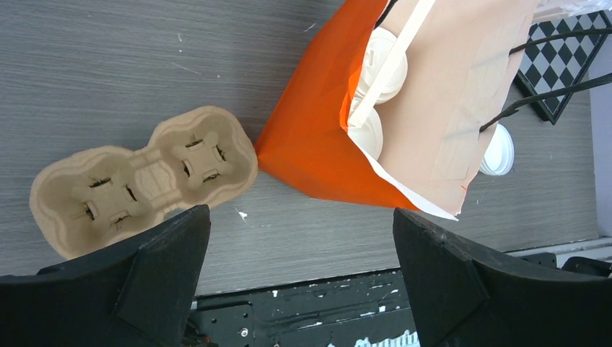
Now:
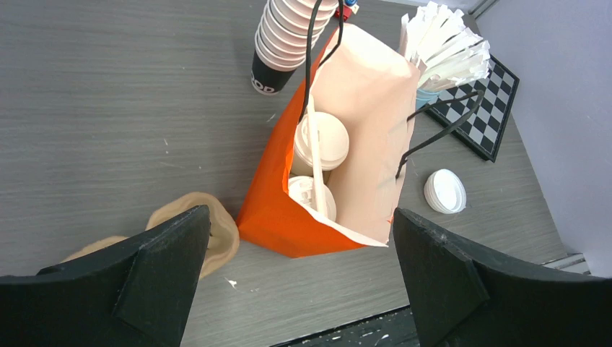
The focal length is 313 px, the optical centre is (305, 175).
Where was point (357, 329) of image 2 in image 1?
[367, 280]
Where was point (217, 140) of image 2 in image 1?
[242, 45]
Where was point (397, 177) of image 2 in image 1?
[481, 131]
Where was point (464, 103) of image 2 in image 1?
[540, 47]
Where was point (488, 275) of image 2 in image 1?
on the gripper
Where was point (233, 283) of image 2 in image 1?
[243, 215]
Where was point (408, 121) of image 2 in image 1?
[511, 55]
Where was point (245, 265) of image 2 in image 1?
[258, 198]
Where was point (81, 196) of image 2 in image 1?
[74, 90]
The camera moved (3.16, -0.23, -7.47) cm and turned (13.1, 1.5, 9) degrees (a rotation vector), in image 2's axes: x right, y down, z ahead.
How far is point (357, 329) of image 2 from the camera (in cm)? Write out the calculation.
In image 1: (367, 280)
Lens distortion: small
With the camera's turn undone = (367, 280) rotated by (-13.1, -1.5, -9) degrees = (388, 354)
Shift in x = 388 − 357 = 31 px
Pixels from centre = 388 − 305 = 83 px
Depth = (focal length × move right − pixels from centre × move ahead) / shift = (313 × 3.16 − 83 × (-7.47)) / 31 = (989.08 − (-620.01)) / 31 = 1609.09 / 31 = 51.9 cm
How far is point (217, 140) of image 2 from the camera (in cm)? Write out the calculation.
In image 1: (242, 45)
Lens distortion: small
With the camera's turn undone = (242, 45) rotated by (-13.1, -1.5, -9) degrees = (224, 133)
Shift in x = 224 − 217 = 7 px, too small to triangulate
Estimated depth ≈ 53.1 cm
